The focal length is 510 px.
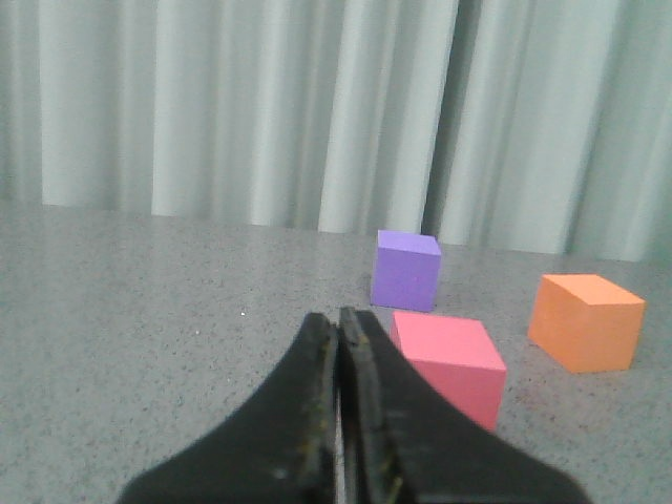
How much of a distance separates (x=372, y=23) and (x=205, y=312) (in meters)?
0.427

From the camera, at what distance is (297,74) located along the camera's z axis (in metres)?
0.683

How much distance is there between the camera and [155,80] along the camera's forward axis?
2.175 ft

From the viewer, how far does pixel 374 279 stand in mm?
497

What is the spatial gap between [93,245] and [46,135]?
7.70 inches

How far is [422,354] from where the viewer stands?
11.79 inches

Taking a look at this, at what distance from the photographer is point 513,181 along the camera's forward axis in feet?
2.458

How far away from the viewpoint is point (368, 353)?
9.1 centimetres

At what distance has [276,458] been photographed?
2.33 inches

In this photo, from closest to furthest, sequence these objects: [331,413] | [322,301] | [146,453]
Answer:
[331,413]
[146,453]
[322,301]

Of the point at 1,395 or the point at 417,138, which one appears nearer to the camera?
the point at 1,395

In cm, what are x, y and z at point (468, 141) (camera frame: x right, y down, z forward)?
(18.0, -11.9, 70.4)

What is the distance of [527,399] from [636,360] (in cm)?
15.0

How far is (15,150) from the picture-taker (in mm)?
709

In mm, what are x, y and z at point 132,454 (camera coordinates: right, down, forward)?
(-111, 123, 282)

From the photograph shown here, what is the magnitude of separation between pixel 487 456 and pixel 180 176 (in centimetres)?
69.3

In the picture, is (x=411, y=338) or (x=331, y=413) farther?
(x=411, y=338)

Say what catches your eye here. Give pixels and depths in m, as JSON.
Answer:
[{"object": "purple cube", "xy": [405, 270], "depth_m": 0.493}, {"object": "orange cube", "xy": [585, 321], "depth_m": 0.409}, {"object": "red cube", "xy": [452, 365], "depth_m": 0.294}]
